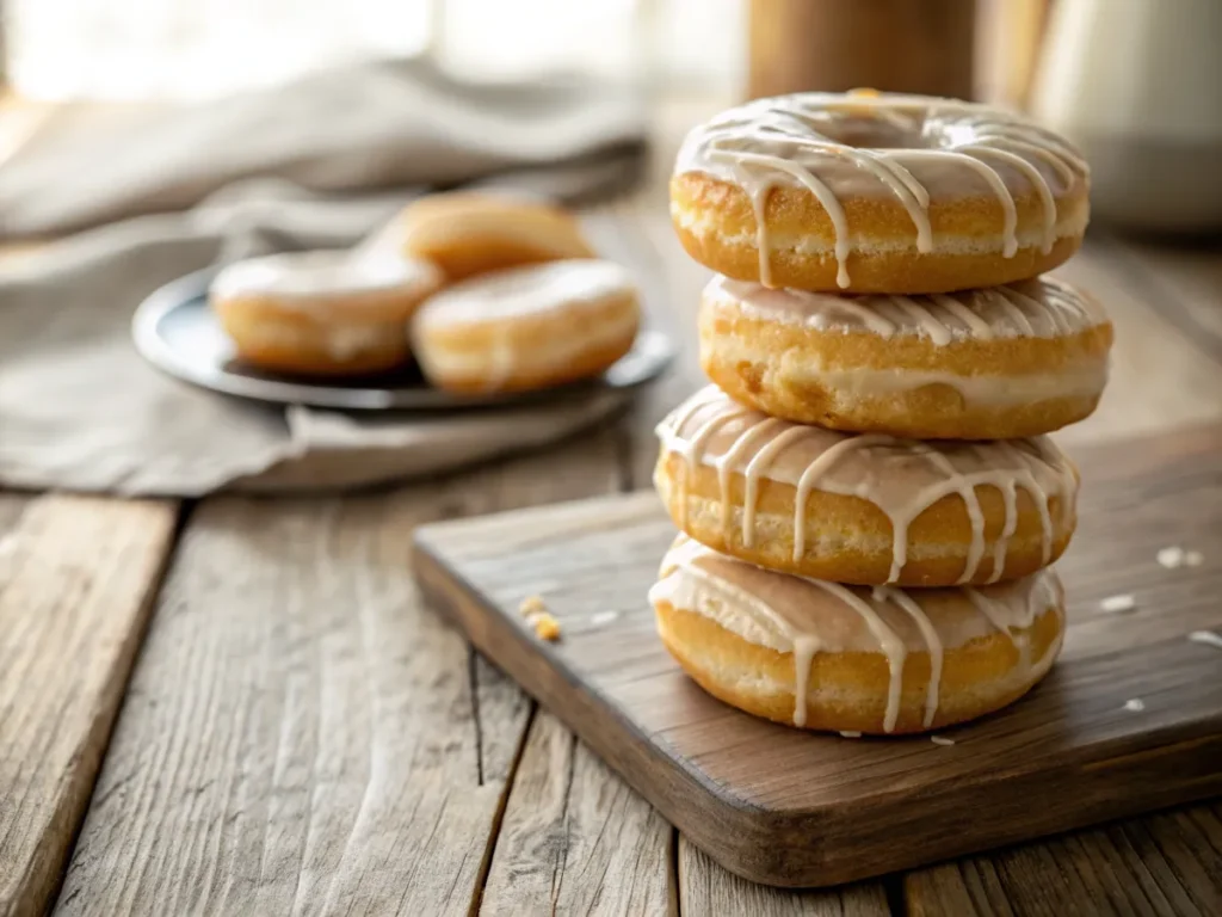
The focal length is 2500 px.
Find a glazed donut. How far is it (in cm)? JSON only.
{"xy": [863, 497], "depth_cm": 56.5}
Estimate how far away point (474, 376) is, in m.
0.797
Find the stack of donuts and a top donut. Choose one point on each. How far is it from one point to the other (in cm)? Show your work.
Stack of donuts: at (875, 410), depth ≈ 56.5 cm
Top donut: at (876, 194), depth ≈ 55.1 cm
Gap across the image ≈ 4.8 cm
Depth gap = 56.5 - 55.1 = 1.4 cm
Total distance = √(gap across the image² + depth gap²) = √(4.8² + 1.4²) = 5.0 cm
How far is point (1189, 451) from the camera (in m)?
0.753
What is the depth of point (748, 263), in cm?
56.9
